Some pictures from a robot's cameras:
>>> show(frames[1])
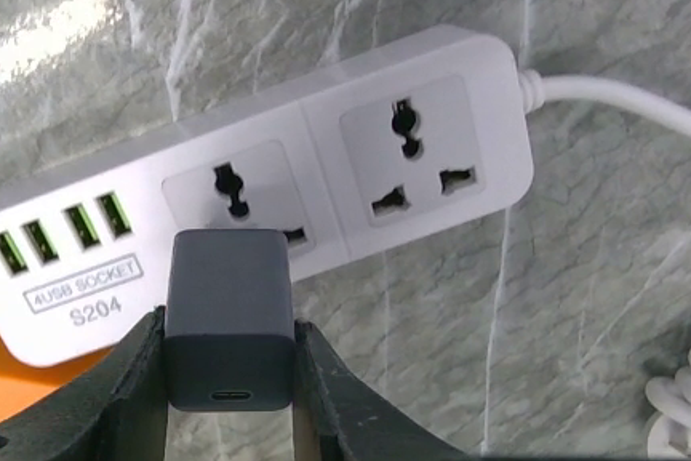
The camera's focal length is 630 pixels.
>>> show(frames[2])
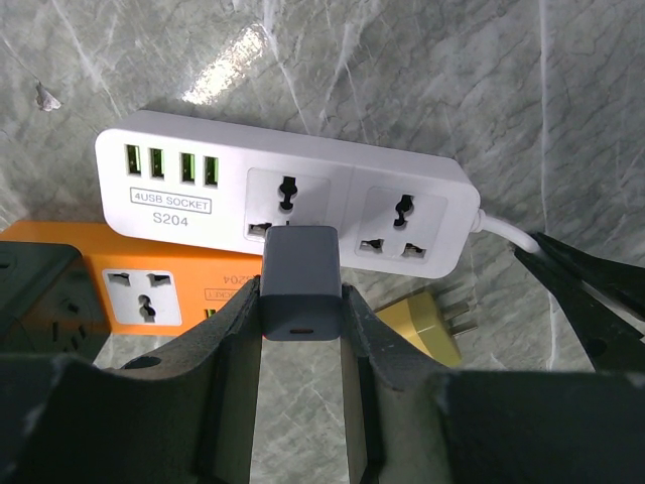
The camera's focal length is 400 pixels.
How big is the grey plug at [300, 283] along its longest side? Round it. It comes to about 4 centimetres.
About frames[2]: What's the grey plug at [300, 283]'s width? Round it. Maybe 3 centimetres.
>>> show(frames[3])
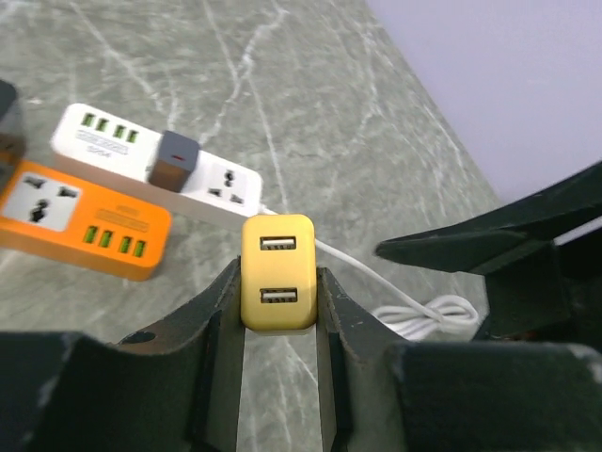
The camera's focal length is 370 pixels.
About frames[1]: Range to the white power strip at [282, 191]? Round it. I'd say 17 centimetres.
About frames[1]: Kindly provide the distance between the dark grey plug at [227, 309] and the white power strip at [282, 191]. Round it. roughly 5 centimetres
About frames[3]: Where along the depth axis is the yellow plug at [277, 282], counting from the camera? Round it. 12 centimetres.
